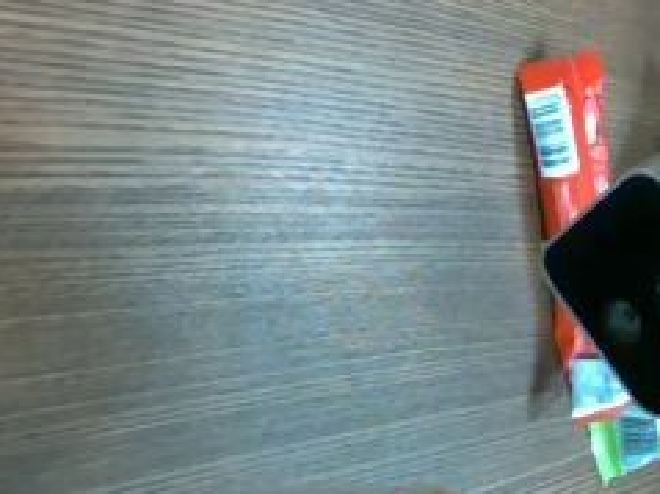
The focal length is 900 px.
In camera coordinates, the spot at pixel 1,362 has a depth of 21 cm.
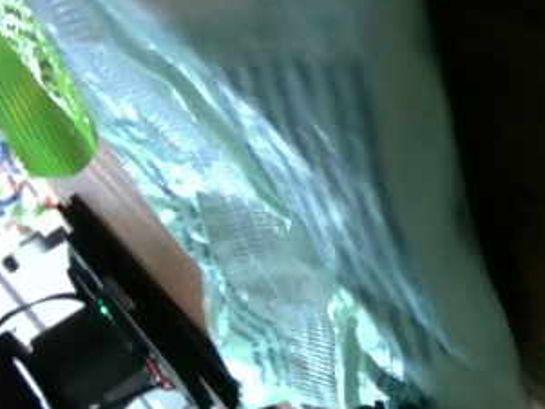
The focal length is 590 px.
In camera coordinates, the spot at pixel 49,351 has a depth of 42 cm.
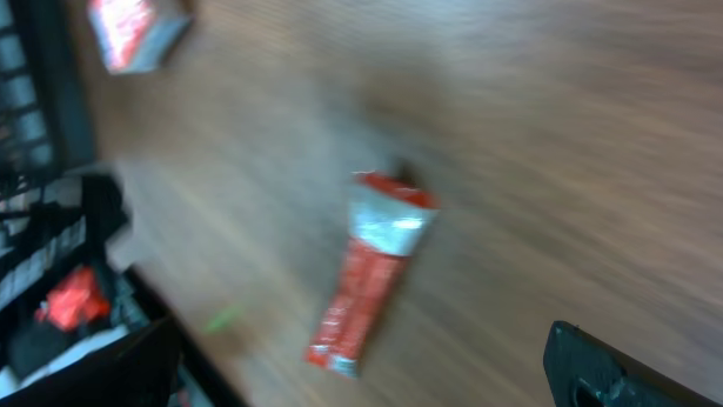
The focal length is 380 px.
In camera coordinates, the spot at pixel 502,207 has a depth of 14 cm.
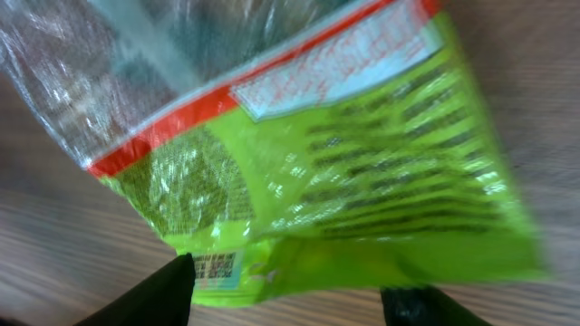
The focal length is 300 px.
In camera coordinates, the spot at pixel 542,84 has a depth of 7 cm.
